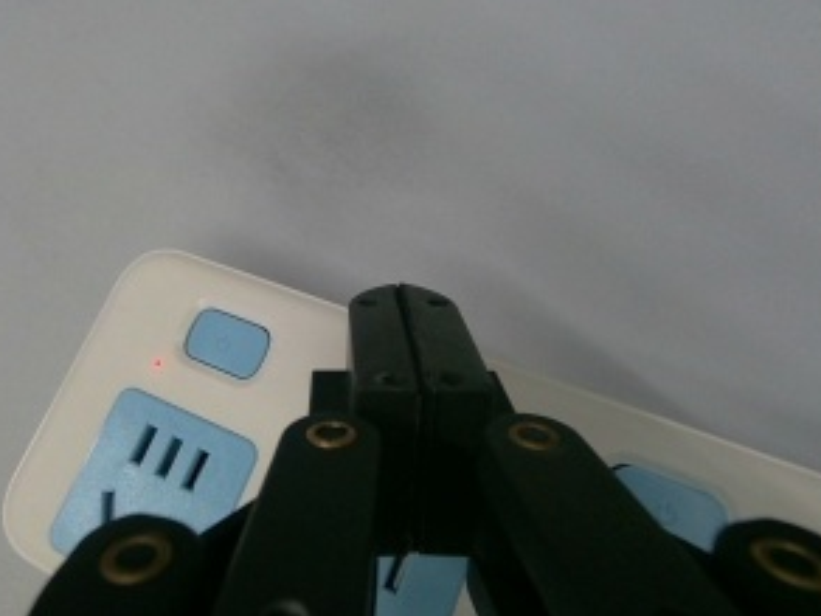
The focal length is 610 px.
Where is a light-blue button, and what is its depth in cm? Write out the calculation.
Position in the image: (223, 341)
Opposite edges: (217, 367), (239, 315)
Apparent span = sqrt((239 - 217)**2 + (367 - 315)**2) = 56 px
Real span ~ 1.1 cm
Distance from the camera = focal length * real span / apparent span = 610 * 1.1 / 56 = 12.0 cm
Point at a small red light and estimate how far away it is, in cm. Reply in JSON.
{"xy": [158, 364], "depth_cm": 12.7}
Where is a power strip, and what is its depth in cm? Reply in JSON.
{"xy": [161, 417], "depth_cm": 12.3}
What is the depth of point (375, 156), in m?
0.166
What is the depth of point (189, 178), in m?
0.178
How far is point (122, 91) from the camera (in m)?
0.197
